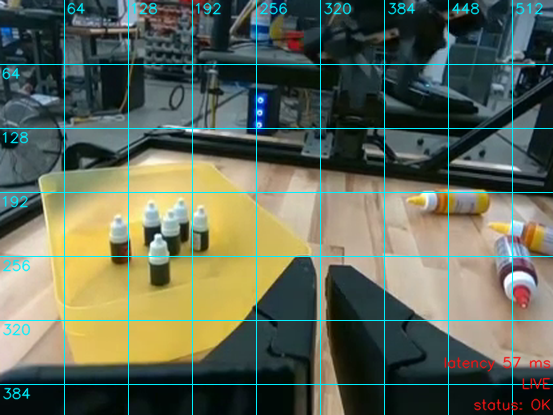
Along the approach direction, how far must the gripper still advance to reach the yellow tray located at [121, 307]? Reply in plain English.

The approach-axis offset between the TCP and the yellow tray located at [121, 307] is 15.6 centimeters.

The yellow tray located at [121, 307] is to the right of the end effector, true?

no

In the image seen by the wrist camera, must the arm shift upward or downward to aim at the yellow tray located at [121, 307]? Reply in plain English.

In this camera frame, the fingers aim at the yellow tray located at [121, 307] once they move down.

